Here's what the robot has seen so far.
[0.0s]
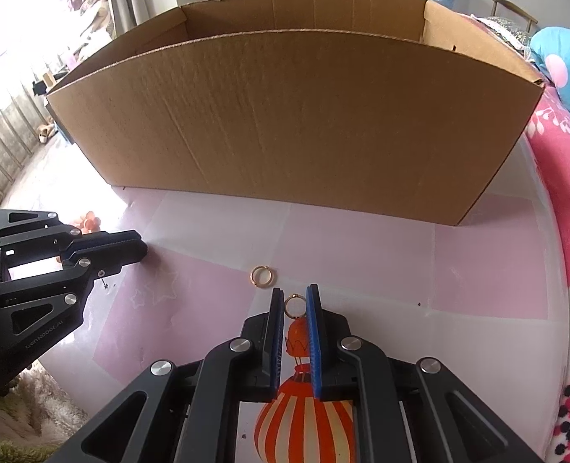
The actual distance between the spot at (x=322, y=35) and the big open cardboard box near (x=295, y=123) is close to 4.4 cm.
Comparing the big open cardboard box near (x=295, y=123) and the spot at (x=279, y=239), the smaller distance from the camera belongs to the big open cardboard box near (x=295, y=123).
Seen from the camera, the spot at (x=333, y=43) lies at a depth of 6.9 cm.
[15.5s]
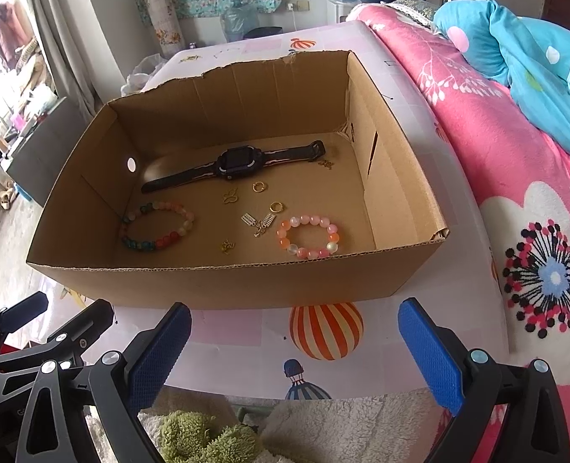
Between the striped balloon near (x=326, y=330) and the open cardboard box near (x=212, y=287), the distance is 9.9 cm.
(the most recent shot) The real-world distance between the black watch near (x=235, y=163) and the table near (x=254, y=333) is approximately 17.5 cm.
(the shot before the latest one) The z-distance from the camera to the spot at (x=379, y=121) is 9.4 cm.
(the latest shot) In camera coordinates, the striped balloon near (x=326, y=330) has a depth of 19.2 cm.
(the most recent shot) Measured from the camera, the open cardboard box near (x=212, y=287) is 14.7 cm away.
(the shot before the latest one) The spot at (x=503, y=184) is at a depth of 15.4 cm.
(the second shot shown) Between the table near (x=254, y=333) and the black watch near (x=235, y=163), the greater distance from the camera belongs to the black watch.
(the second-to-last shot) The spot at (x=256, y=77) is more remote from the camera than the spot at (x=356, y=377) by 2.2 cm.
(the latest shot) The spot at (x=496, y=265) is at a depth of 20.1 cm.
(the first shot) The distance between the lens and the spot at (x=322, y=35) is 6.6 cm.
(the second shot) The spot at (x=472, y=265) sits 19.6 cm from the camera.
